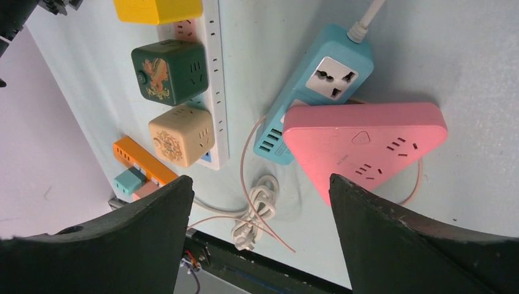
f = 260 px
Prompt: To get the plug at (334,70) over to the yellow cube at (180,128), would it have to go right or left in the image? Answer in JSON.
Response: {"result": "left"}

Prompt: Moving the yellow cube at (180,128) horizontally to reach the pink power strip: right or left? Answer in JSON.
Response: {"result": "right"}

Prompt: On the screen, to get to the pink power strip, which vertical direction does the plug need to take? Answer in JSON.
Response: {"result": "down"}

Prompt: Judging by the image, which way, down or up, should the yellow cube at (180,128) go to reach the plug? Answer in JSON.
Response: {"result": "up"}

